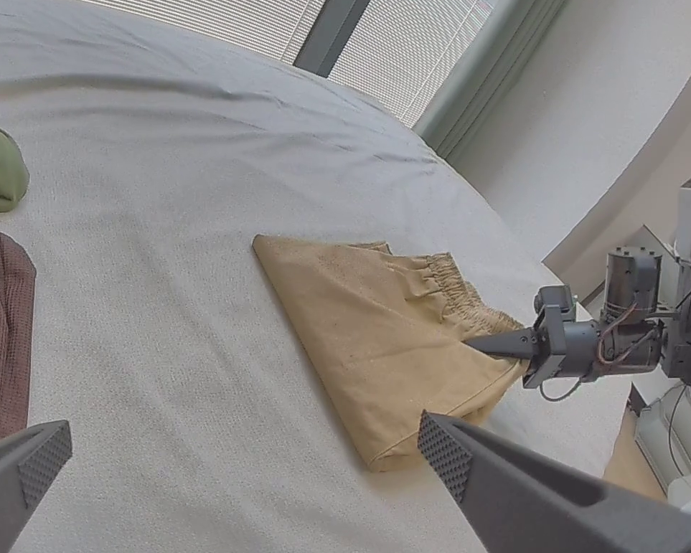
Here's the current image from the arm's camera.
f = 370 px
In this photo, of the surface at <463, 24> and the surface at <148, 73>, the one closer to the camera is the surface at <148, 73>.
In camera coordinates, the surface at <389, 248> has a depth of 57.4 cm.
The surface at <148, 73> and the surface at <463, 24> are 169.4 cm apart.
